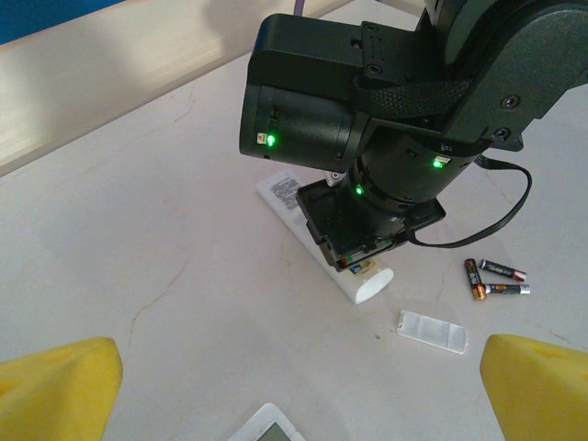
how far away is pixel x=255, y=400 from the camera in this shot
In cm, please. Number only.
29.8
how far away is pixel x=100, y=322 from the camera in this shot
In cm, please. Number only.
34.1
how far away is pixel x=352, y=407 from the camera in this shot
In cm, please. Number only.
29.3
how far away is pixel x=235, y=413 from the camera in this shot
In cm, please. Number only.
29.3
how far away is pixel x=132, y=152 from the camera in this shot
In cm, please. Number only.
47.9
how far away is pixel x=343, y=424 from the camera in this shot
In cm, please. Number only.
28.6
